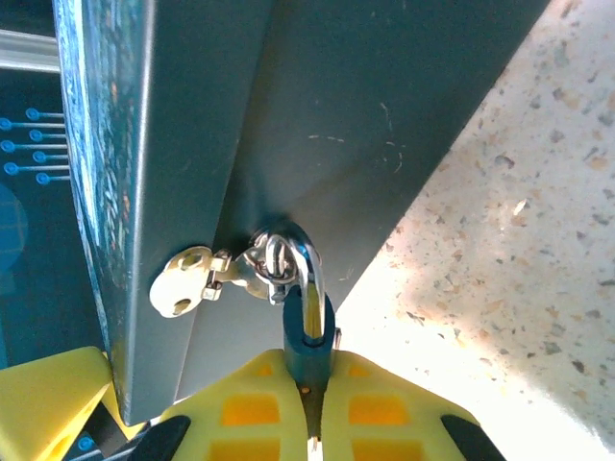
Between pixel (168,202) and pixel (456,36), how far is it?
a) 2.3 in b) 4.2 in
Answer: a
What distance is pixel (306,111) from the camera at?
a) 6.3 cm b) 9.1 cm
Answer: a
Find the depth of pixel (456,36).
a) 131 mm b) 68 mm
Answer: b
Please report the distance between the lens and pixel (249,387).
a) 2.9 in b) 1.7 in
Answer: a
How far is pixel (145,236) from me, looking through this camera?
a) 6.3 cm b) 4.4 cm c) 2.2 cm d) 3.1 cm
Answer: a
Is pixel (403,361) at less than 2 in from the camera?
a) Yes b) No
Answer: b
